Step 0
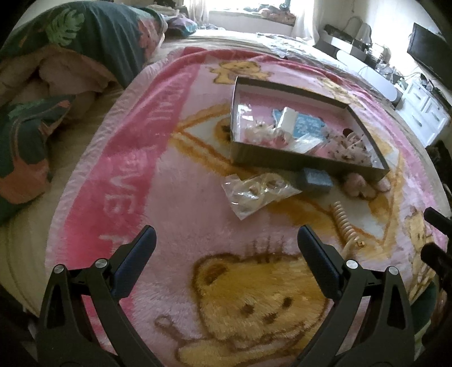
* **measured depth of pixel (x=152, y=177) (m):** 0.214
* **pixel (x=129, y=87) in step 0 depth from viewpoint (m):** 0.312
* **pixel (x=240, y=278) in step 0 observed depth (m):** 0.148
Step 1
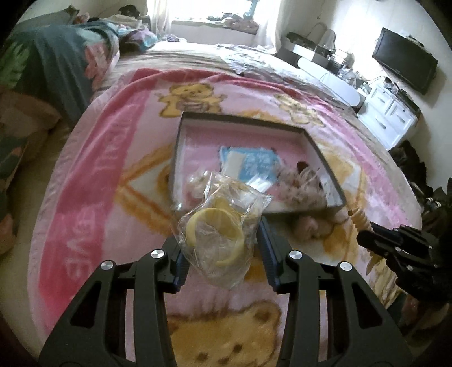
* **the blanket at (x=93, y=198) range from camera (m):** 0.217
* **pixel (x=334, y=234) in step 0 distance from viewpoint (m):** 0.178
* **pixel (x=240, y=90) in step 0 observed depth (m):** 0.353
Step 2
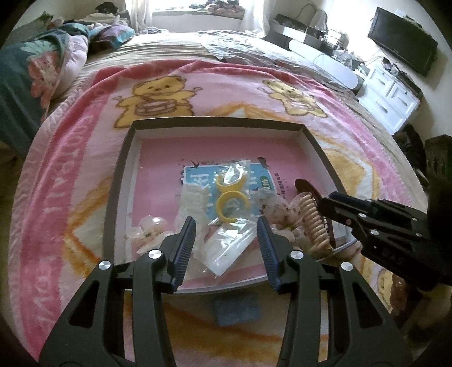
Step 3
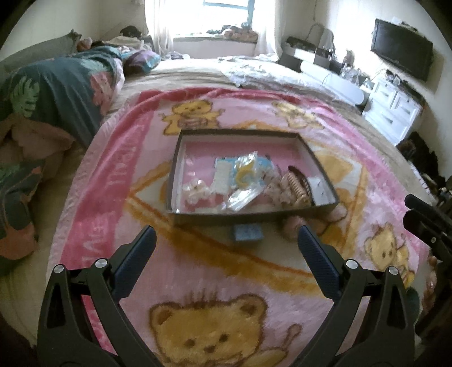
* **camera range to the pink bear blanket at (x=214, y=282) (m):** 0.204
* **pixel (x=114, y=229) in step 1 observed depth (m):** 0.198
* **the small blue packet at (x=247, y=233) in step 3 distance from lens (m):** 0.237
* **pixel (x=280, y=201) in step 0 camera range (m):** 0.206
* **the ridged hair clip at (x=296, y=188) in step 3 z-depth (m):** 0.290
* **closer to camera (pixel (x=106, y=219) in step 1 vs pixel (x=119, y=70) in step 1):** pixel (x=106, y=219) in step 1
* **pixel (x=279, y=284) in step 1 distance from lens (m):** 0.062
